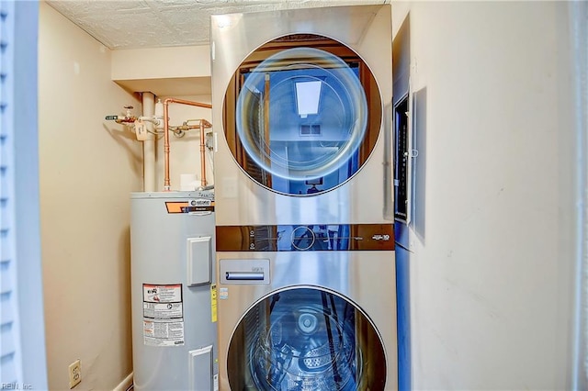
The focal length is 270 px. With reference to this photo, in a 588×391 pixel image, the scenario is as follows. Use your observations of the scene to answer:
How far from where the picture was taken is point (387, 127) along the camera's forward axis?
0.94 metres

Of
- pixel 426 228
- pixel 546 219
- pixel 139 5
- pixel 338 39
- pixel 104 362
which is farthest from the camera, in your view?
pixel 104 362

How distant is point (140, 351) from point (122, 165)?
109 cm

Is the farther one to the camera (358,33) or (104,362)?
(104,362)

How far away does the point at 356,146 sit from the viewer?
0.95 m

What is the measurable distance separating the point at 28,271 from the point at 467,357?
0.85m

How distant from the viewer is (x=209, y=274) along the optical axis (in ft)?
4.49

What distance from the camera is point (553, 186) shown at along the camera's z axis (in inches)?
15.8

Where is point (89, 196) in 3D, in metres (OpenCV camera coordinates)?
(-1.10, 0.01, 1.46)

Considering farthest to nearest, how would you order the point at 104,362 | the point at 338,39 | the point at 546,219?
the point at 104,362
the point at 338,39
the point at 546,219

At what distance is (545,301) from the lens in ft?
1.35

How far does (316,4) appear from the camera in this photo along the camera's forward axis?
50.5 inches

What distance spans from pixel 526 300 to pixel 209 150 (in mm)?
1795

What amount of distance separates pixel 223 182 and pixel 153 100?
1310 mm

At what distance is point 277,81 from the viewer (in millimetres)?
998

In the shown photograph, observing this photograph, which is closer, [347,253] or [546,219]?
[546,219]

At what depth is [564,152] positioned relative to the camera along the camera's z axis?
384 millimetres

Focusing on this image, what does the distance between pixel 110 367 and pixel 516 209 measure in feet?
6.71

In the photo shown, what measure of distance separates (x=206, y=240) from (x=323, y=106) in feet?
2.83

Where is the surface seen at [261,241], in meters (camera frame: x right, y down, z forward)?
(-0.12, 0.17, 0.98)

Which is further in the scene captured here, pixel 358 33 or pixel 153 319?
pixel 153 319

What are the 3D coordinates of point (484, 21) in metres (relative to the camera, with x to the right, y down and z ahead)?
(0.38, -0.35, 0.54)

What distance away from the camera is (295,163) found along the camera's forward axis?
0.99 m
